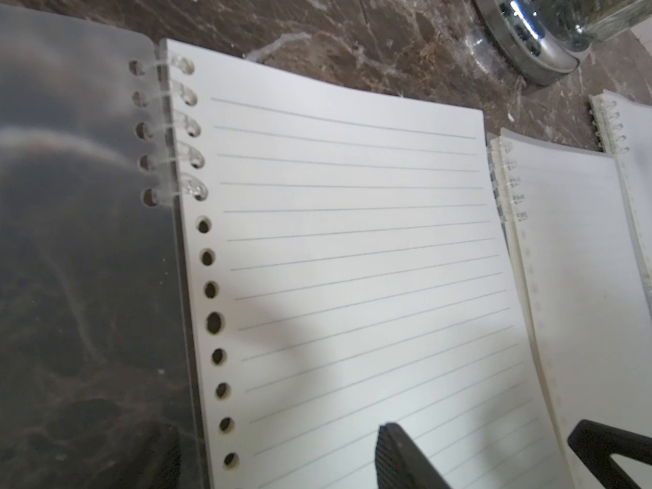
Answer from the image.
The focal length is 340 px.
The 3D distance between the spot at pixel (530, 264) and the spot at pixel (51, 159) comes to two hundred thirty-six millimetres.
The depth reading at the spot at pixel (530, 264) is two hundred eighteen millimetres.
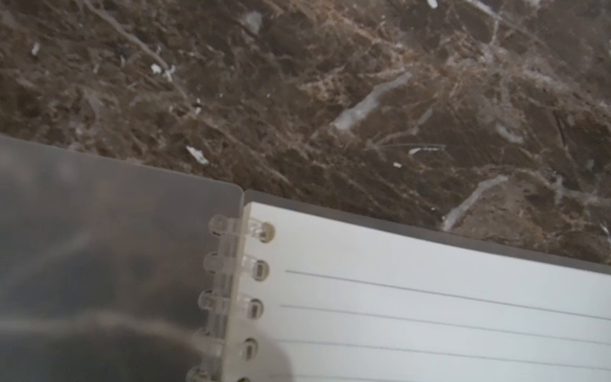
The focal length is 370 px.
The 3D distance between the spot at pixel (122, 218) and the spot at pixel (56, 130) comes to twenty-nine millimetres.
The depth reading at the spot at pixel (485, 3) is one hundred eighty-two millimetres.
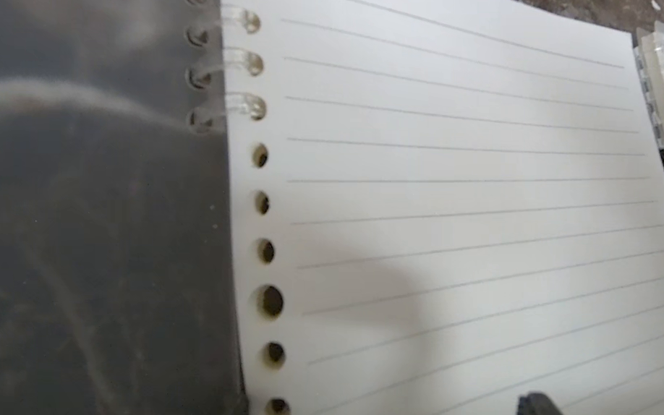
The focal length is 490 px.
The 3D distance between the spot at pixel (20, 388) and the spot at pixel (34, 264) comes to twenty millimetres.
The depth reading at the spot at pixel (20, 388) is ninety-three millimetres.
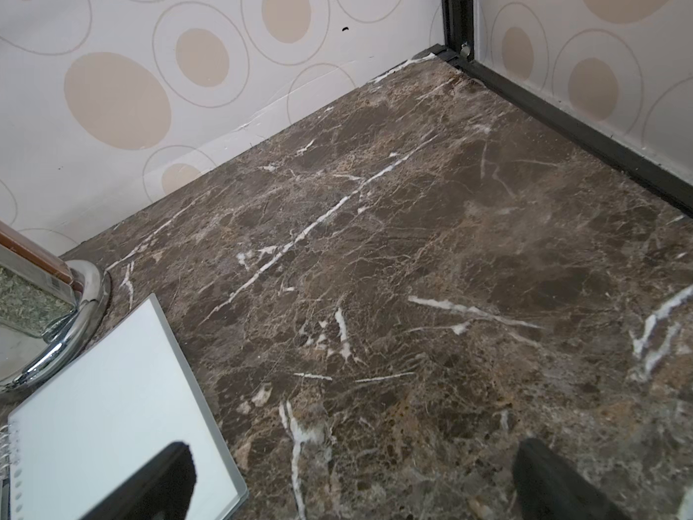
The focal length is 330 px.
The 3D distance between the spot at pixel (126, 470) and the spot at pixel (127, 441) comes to twenty millimetres.
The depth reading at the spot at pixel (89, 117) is four hundred two millimetres.
